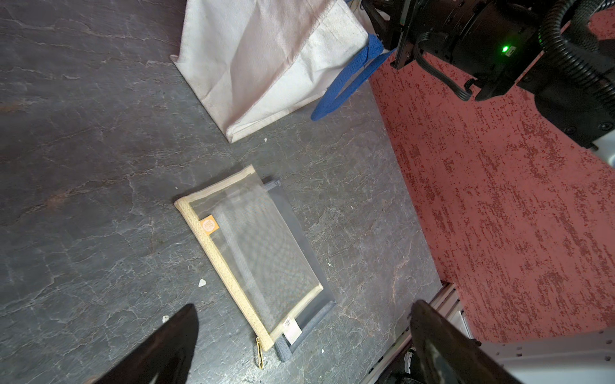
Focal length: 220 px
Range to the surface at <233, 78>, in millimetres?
314 millimetres
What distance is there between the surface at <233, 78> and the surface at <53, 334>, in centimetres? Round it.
32 centimetres
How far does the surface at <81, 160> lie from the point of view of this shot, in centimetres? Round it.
24 centimetres
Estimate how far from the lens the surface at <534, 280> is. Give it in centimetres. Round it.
51 centimetres
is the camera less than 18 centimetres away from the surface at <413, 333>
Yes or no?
yes
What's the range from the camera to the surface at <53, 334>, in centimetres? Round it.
19 centimetres
